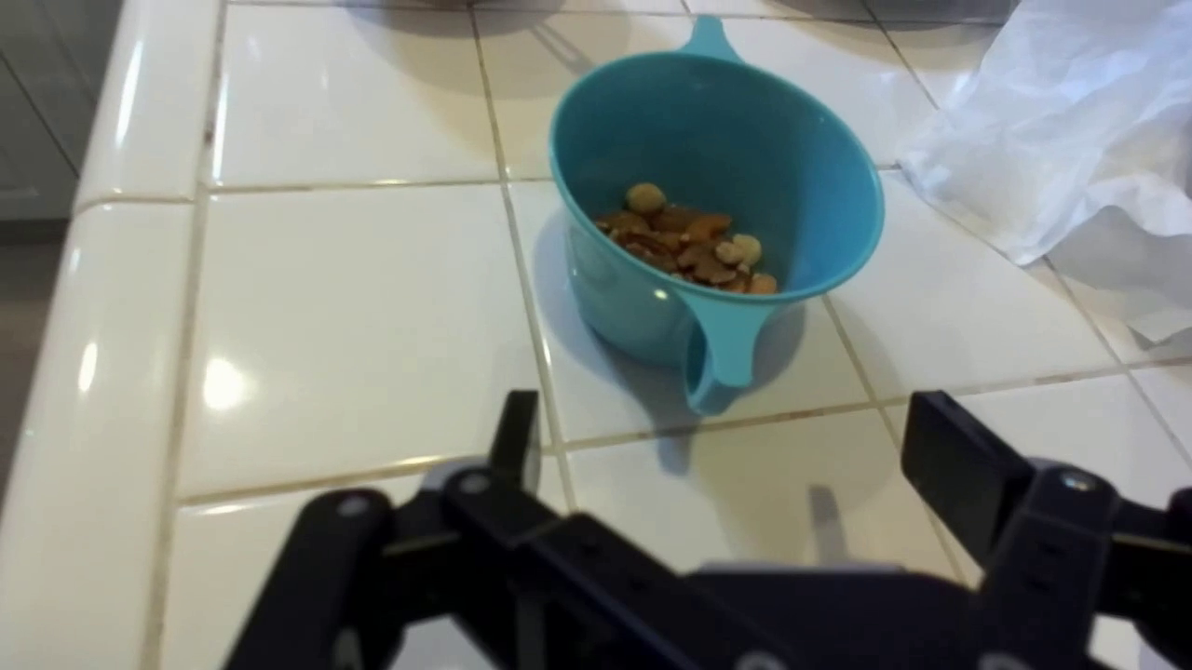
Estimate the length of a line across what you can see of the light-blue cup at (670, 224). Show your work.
Actual size: about 10.0 cm
Edge pixels: (582, 318), (799, 89)
Size in pixels = sqrt((799 - 582)^2 + (318 - 89)^2) = 315 px
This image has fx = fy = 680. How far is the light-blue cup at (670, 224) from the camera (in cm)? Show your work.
Depth = focal length * actual size / size in pixels = 680 * 10.0 / 315 = 21.6 cm
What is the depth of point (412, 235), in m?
0.237
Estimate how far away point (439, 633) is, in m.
0.170
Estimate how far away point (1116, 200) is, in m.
0.258
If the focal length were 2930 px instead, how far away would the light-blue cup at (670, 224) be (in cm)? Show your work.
Depth = focal length * actual size / size in pixels = 2930 * 10.0 / 315 = 93.0 cm
